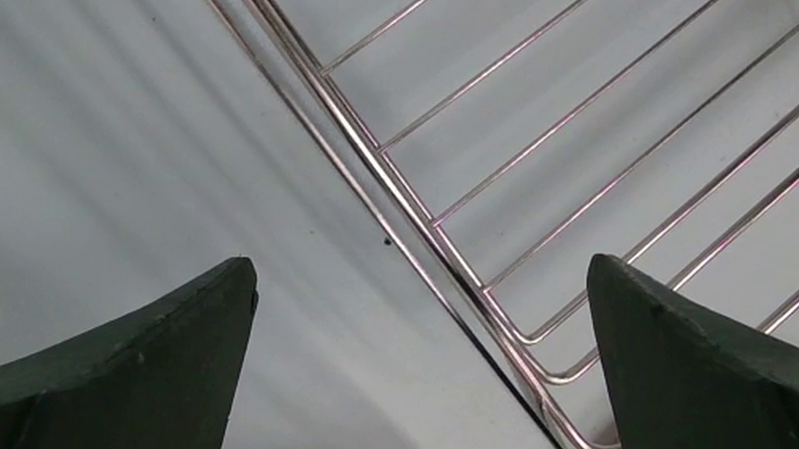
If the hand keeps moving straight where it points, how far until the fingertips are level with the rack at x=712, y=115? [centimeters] 10.5cm
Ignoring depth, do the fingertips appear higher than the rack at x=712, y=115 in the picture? no
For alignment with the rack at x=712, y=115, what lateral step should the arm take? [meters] right: 0.123m
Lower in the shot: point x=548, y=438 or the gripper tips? point x=548, y=438
